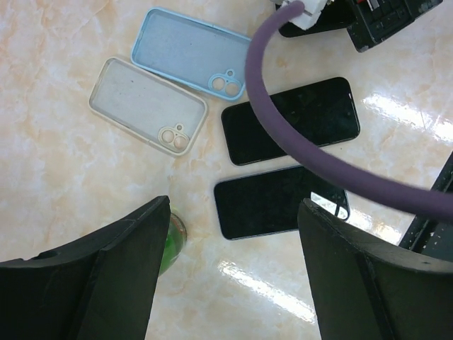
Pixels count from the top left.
Prompt: How far is the phone case at (140, 102) from the end of the gripper fingers, in centimetres?
Response: 25 centimeters.

Prompt: How much do the fingers need to go left or right to get in line with the light blue case at (189, 51), in centimetres?
Response: 5 centimeters to the left.

Prompt: Teleop check — nudging the hand 40 centimeters forward, would it still be short of the light blue case at (189, 51)? (yes/no)
Response: No.

